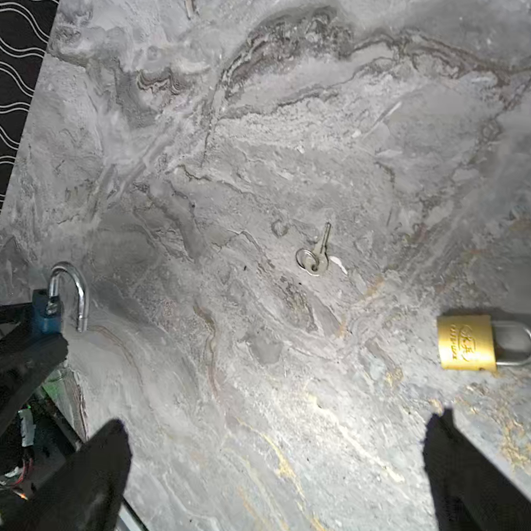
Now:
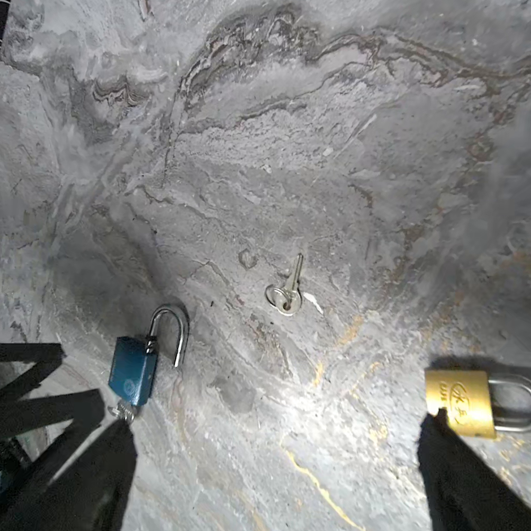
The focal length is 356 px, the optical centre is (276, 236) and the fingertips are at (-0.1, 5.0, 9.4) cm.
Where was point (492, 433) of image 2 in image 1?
[493, 368]
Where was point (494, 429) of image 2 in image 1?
[495, 364]
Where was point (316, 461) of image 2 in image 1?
[337, 403]
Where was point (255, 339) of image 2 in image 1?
[284, 298]
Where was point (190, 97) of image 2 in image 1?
[231, 87]
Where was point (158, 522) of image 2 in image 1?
[186, 465]
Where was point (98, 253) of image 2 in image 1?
[137, 226]
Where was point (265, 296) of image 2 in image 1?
[295, 259]
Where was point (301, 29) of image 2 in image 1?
[336, 28]
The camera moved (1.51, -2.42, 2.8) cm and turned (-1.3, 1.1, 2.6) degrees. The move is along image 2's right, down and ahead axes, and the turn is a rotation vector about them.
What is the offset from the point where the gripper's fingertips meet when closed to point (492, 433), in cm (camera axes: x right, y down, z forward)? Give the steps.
Match in image 1: (493, 368)
Lens distortion: small
With the camera's turn undone = (493, 368) rotated by (1.3, -1.1, -2.6) degrees = (488, 348)
Disparity in y = 348 - 433 = -85 px
Pixels from centre = 348 - 236 = 112 px
Depth = (focal length · move down - pixels from centre · move ahead) / disparity = (356 · (-2.42) - 112 · 2.8) / (-85) = (-861.52 - 313.6) / (-85) = -1175.12 / (-85) = 13.8 cm
Right of the camera ≈ 8.4 cm
Down from the camera ≈ 7.1 cm
From the fingertips = (right, down, depth) - fingertips = (8.4, 7.1, 13.8) - (-0.1, 5.0, 9.4) = (8.5, 2.1, 4.4) cm
Is that point where the fingertips would close? no
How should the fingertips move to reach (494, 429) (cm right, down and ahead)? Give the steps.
Match in image 1: (495, 364)
Lens distortion: small
With the camera's turn undone = (495, 364) rotated by (1.3, -1.1, -2.6) degrees = (489, 344)
Disparity in y = 344 - 429 = -85 px
Pixels from centre = 344 - 236 = 108 px
Depth = (focal length · move down - pixels from centre · move ahead) / disparity = (356 · (-2.42) - 108 · 2.8) / (-85) = (-861.52 - 302.4) / (-85) = -1163.92 / (-85) = 13.7 cm
Right of the camera ≈ 8.5 cm
Down from the camera ≈ 7.0 cm
From the fingertips = (right, down, depth) - fingertips = (8.5, 7.0, 13.7) - (-0.1, 5.0, 9.4) = (8.6, 2.0, 4.3) cm
Is that point where the fingertips would close? no
